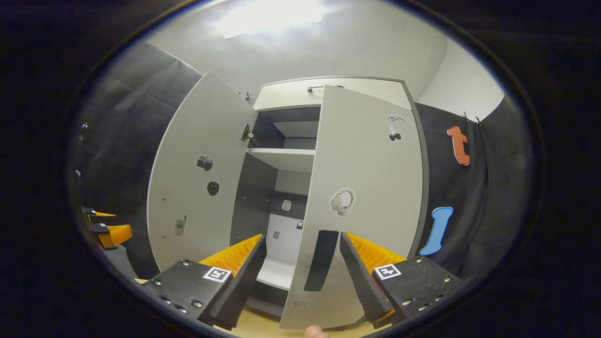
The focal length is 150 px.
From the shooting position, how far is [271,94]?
0.445m

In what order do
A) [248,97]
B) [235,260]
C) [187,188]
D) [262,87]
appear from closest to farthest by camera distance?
[235,260] → [187,188] → [262,87] → [248,97]

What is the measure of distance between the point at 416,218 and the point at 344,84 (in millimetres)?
457

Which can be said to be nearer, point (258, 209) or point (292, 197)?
point (258, 209)

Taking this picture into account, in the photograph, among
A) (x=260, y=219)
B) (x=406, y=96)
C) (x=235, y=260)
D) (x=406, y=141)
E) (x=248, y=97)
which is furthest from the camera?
(x=248, y=97)

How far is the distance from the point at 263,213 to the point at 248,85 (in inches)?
38.80

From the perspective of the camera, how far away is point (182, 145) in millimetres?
213

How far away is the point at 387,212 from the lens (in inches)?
9.55

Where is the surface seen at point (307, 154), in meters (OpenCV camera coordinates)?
(0.017, -0.054, 0.389)

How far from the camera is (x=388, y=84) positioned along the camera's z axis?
33.8 centimetres

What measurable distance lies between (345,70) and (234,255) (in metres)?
1.463

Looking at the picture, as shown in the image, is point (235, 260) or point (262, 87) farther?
point (262, 87)

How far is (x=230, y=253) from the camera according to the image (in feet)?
0.328

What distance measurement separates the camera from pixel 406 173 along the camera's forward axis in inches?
10.16

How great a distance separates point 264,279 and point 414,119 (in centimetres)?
70.8

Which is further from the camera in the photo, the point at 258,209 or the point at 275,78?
the point at 275,78

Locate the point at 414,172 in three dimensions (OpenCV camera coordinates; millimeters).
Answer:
(244, -1, 260)

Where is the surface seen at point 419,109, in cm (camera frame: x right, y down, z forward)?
(69.0, -41.5, 60.0)

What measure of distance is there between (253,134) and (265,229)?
461mm

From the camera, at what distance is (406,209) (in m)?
0.245

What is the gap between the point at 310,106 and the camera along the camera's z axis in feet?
1.300

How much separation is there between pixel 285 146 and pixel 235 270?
25.73 inches

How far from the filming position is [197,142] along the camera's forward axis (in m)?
0.249
